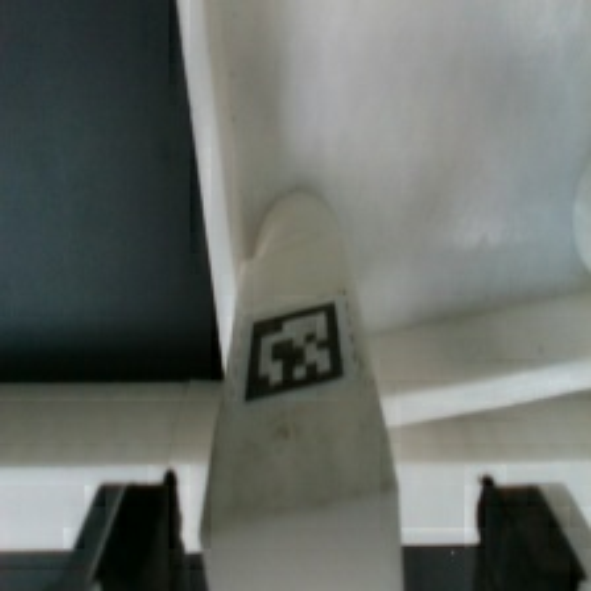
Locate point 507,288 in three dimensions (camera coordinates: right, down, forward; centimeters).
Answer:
(7.8, 0.0, 15.7)

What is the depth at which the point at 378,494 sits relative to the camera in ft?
0.211

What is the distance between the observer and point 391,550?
0.066 m

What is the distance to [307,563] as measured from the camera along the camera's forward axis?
66mm

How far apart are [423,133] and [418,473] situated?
0.065 meters

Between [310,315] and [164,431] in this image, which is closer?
[310,315]

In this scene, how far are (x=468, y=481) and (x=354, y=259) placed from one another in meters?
0.058

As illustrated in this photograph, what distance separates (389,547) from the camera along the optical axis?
66 millimetres

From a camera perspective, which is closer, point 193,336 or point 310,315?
point 310,315

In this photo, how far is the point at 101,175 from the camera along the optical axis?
0.145 metres

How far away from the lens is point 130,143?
0.467ft

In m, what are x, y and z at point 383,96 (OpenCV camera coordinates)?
(0.028, -0.037, 0.139)

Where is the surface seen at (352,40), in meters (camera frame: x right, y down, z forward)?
(0.017, -0.046, 0.135)

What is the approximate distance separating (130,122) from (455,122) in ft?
0.360

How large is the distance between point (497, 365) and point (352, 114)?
70 mm

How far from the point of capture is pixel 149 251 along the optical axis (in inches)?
5.97

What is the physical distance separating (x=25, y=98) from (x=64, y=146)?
0.047 feet

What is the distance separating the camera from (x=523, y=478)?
14.1 cm

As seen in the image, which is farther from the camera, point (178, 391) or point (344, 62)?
point (178, 391)

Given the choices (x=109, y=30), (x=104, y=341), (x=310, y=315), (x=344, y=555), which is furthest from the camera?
(x=104, y=341)

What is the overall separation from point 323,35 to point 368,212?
0.124ft

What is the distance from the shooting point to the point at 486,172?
5.77 inches

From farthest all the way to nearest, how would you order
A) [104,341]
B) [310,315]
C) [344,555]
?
1. [104,341]
2. [310,315]
3. [344,555]
